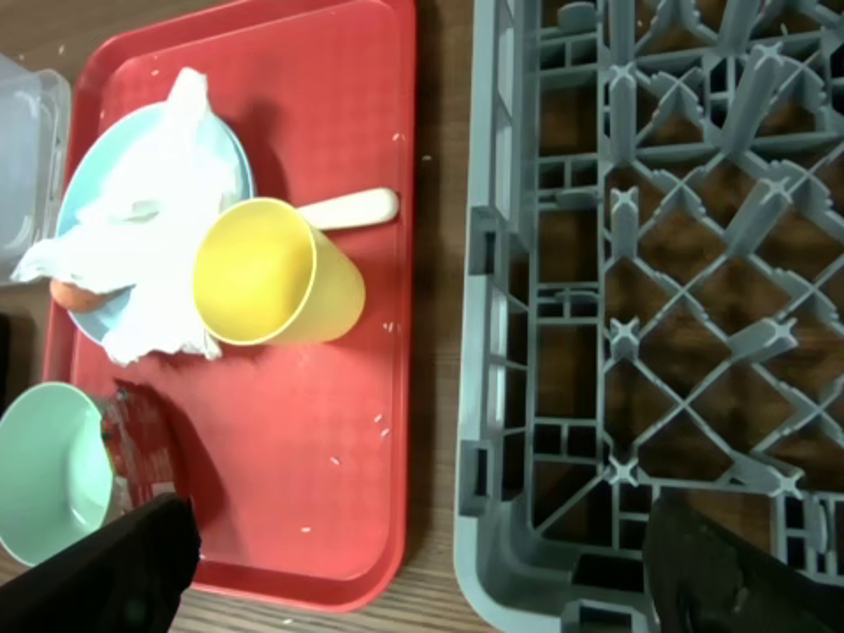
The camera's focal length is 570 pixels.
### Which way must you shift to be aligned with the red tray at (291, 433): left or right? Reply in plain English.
Aligning the TCP with the red tray at (291, 433) requires a shift to the left.

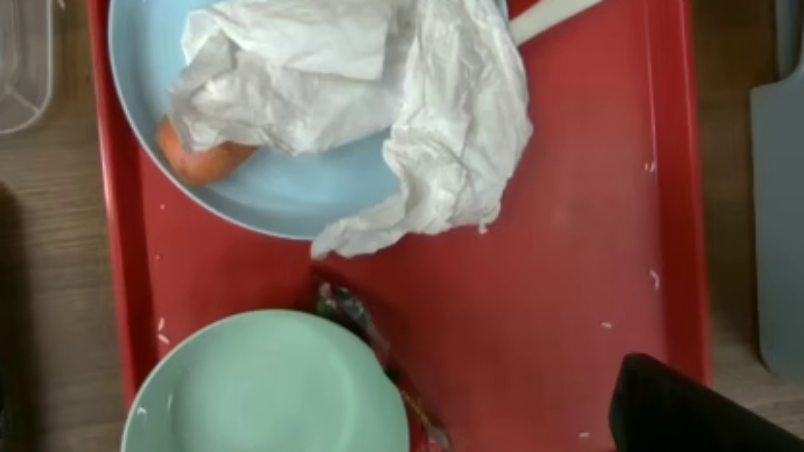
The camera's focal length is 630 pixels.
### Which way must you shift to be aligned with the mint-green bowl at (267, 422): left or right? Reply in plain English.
Aligning the TCP with the mint-green bowl at (267, 422) requires a shift to the left.

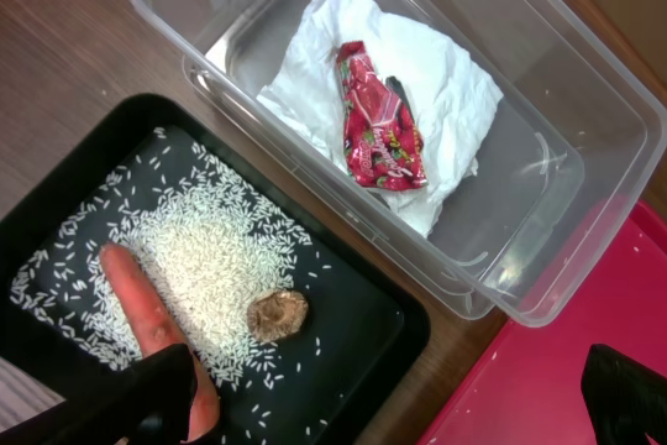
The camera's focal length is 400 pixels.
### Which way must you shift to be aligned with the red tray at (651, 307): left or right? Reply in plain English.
Aligning the TCP with the red tray at (651, 307) requires a shift to the right.

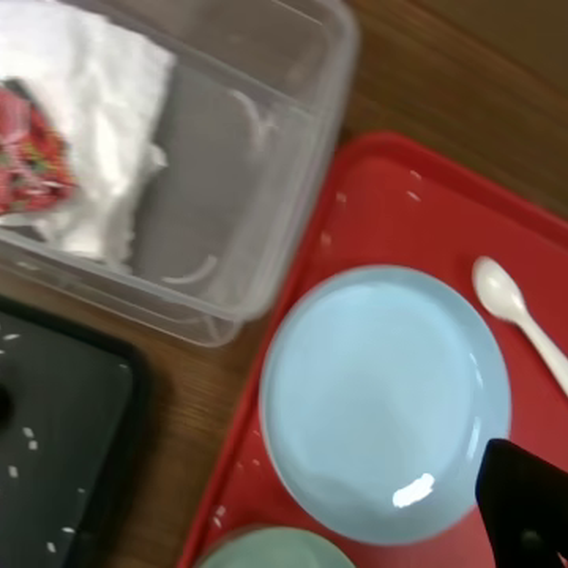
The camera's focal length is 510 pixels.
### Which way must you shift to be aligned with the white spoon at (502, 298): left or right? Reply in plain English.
Aligning the TCP with the white spoon at (502, 298) requires a shift to the right.

